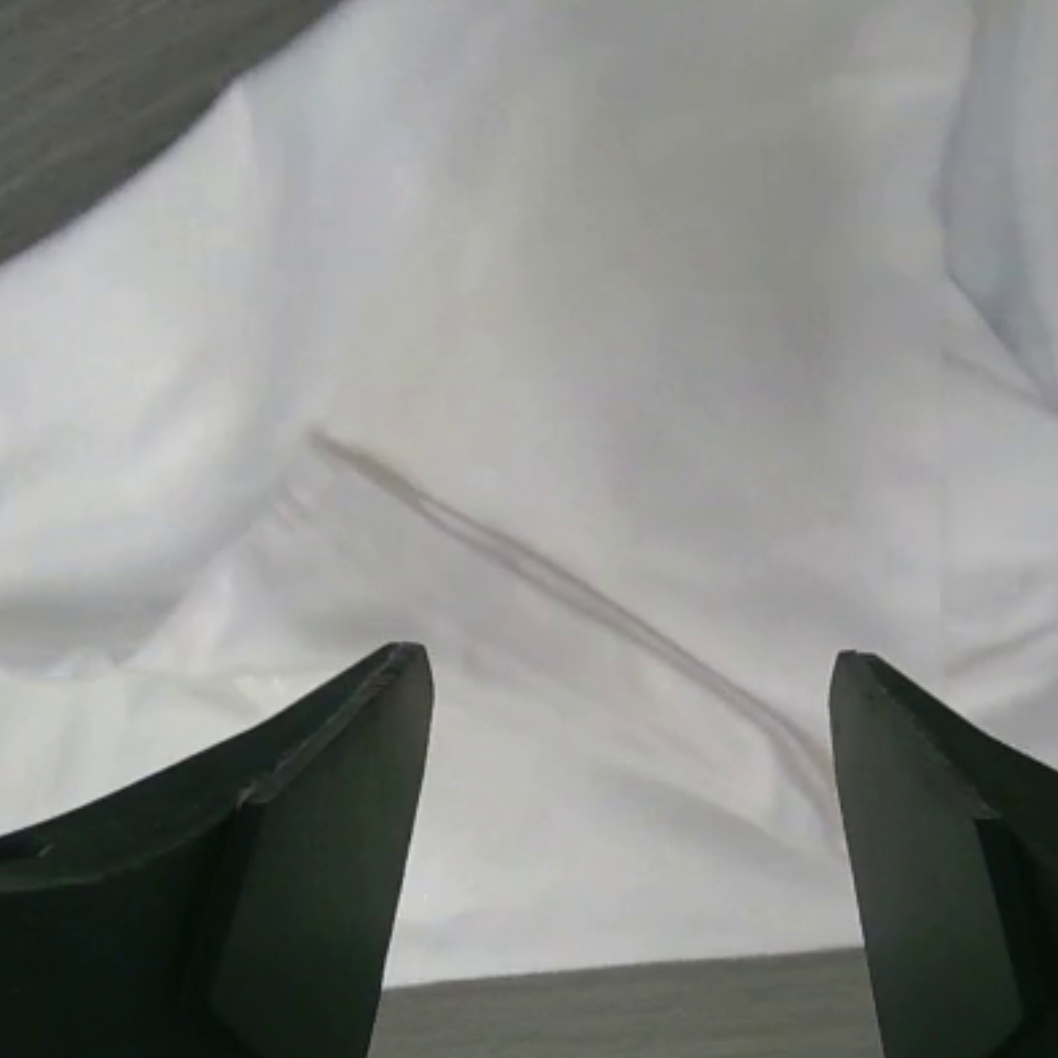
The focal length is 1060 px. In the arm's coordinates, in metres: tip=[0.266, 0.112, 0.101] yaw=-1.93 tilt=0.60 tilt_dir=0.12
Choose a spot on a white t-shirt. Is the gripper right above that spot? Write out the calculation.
White t-shirt: at (640, 444)
Spot straight below the gripper: (755, 499)
Offset right in the picture ≈ -0.026 m
Offset up in the picture ≈ 0.010 m
Picture right, in the arm's axes = (cos(yaw), sin(yaw)) = (cos(-1.93), sin(-1.93)) = (-0.352, -0.936)
Picture up, in the arm's axes = (-sin(yaw), cos(yaw)) = (0.936, -0.352)
Move = offset right × picture right + offset up × picture up = -0.026 × (-0.352, -0.936) + 0.010 × (0.936, -0.352) = (0.019, 0.021) m
Target = tip + move = (0.266, 0.112) + (0.019, 0.021) = (0.285, 0.133) m
Length of the move = √(0.019² + 0.021²) = 0.028 m
Lined up (within 0.02 m)? 0.028 ≥ 0.02, so no
